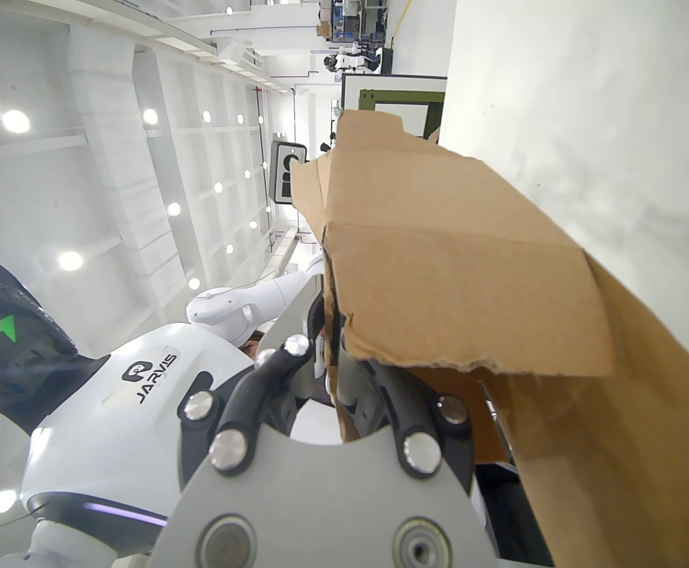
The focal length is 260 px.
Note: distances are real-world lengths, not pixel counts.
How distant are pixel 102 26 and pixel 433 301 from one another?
5.970 meters

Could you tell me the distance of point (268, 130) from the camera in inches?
288.94

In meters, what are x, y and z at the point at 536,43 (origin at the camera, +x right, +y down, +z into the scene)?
(0.219, -0.251, 0.246)

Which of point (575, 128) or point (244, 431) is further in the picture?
point (575, 128)

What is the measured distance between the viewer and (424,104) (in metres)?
0.866

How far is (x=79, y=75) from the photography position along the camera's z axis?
10.896 feet

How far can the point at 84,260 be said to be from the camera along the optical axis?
368.8 cm

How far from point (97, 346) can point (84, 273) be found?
1158 mm

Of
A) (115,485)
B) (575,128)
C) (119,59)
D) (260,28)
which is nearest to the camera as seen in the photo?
(575,128)

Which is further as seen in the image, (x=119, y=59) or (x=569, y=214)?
(x=119, y=59)

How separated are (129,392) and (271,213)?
26.465 feet

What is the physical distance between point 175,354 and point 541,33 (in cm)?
58.5

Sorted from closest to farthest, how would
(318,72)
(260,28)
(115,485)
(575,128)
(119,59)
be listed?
(575,128) < (115,485) < (119,59) < (260,28) < (318,72)

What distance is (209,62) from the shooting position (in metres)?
5.279

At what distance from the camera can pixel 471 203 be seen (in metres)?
0.118

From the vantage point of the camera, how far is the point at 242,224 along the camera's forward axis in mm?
6943

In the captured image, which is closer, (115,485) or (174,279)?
(115,485)

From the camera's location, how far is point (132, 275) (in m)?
4.388

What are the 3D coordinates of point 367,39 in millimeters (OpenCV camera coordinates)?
(570, -4166, 4281)

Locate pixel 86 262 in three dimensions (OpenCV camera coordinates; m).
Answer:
(-3.802, -0.176, 3.714)

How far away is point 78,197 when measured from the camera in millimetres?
3641

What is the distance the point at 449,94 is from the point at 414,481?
64.0 cm

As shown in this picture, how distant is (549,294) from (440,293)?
4.4 centimetres
